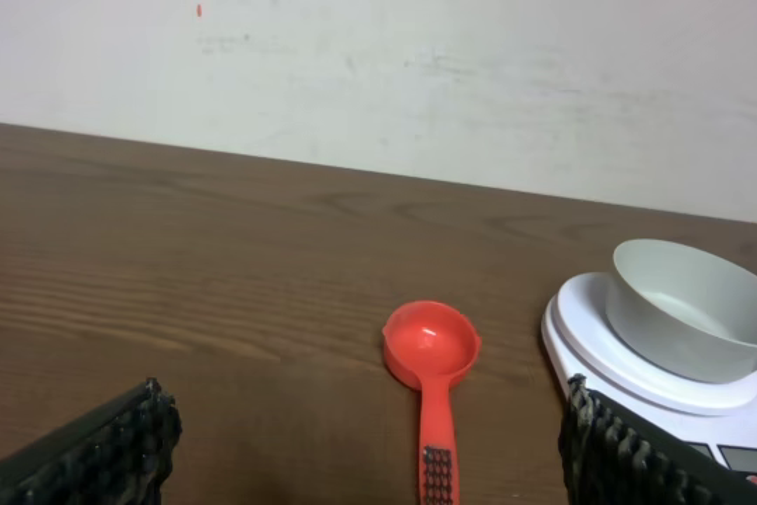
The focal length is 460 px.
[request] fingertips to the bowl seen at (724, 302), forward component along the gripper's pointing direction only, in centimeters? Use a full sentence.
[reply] The forward offset of the bowl seen at (724, 302) from the gripper's fingertips along the gripper's axis is 22 cm.
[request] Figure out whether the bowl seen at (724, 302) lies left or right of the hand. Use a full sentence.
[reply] Compared with the jaws, the bowl seen at (724, 302) is off to the right.
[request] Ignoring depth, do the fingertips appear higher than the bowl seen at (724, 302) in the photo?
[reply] No.
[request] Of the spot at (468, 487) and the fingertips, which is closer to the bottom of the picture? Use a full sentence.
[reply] The spot at (468, 487) is nearer the bottom of the picture than the fingertips.
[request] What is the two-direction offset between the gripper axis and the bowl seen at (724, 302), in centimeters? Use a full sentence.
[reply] To line the gripper up with the bowl seen at (724, 302) in its own frame, it should move 27 cm to the right and 11 cm down.
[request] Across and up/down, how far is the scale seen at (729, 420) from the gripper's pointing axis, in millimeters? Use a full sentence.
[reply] To center the scale seen at (729, 420) on the tool axis, the gripper moves 230 mm to the right and 152 mm down.
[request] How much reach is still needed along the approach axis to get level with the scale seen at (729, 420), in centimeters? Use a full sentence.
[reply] The remaining forward travel before the fingers are even with the scale seen at (729, 420) is 14 cm.
